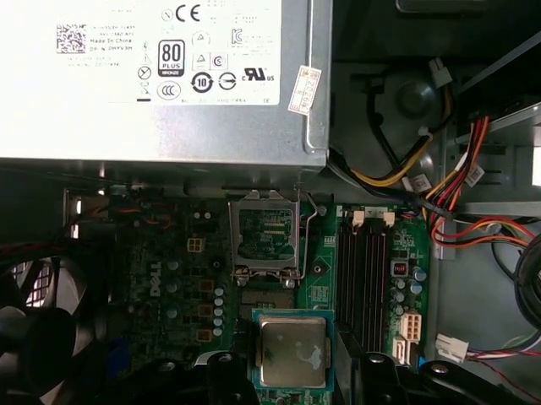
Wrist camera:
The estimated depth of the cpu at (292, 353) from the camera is 152 mm.
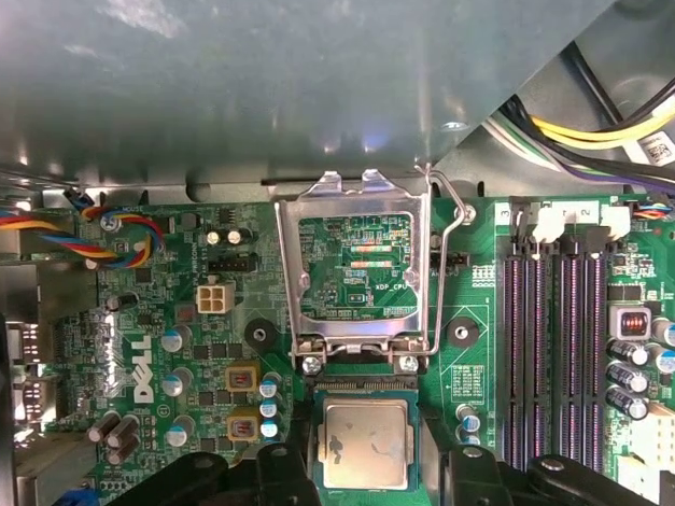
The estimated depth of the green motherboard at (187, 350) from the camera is 161 mm.
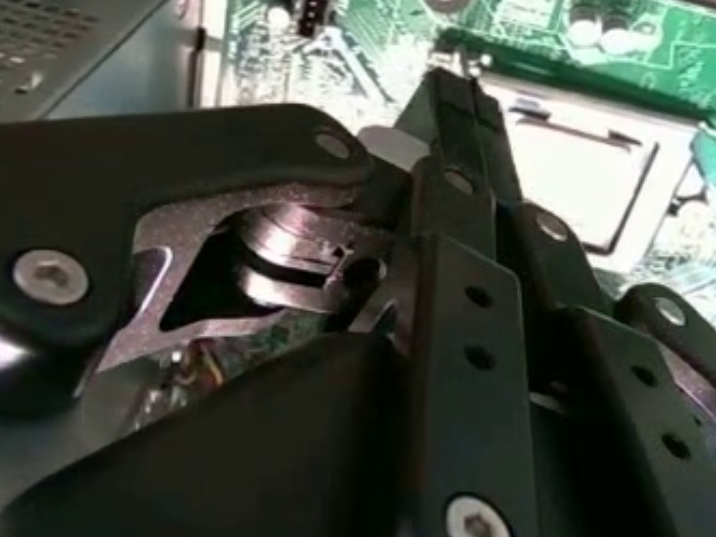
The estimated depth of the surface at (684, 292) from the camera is 223 mm.
